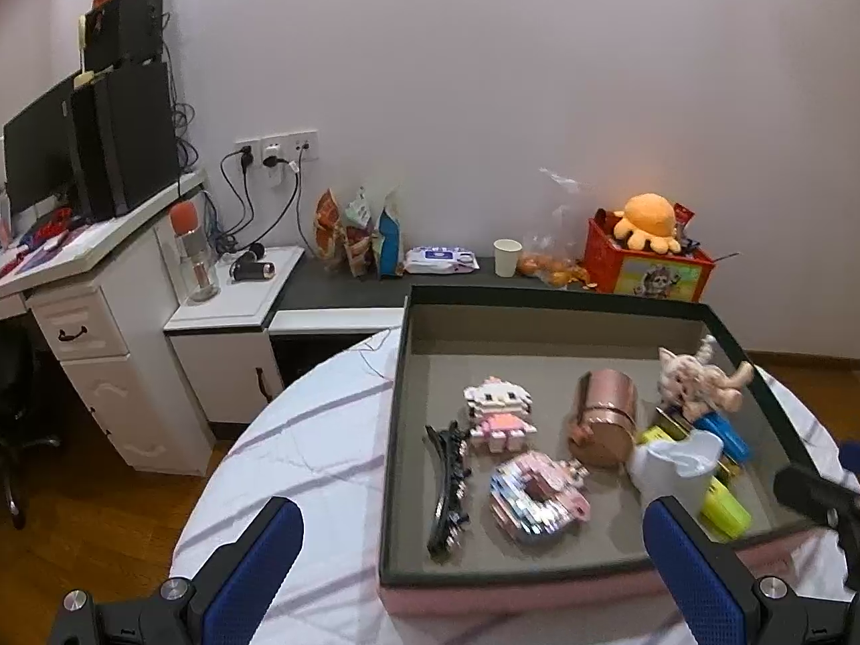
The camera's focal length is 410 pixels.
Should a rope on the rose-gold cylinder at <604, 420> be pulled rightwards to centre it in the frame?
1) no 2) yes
1
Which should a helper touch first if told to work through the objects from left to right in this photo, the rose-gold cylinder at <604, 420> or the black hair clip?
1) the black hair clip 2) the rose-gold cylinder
1
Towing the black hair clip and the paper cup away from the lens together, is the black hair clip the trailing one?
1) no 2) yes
2
